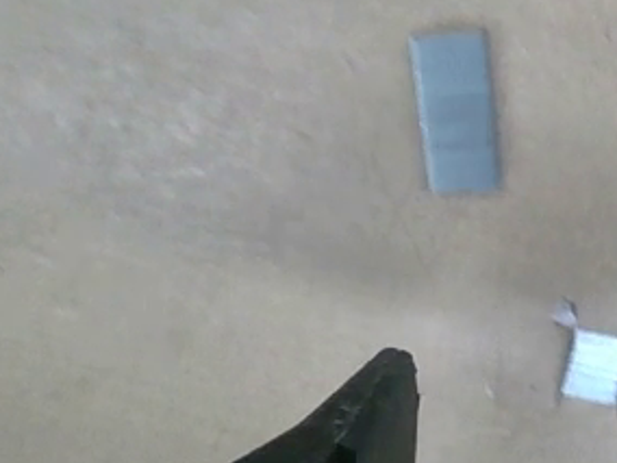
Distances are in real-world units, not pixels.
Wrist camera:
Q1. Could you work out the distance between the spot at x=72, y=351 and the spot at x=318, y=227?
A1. About 58 mm, straight-line.

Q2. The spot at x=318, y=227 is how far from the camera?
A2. About 180 mm from the camera.

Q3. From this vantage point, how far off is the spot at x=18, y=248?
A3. Depth: 197 mm.

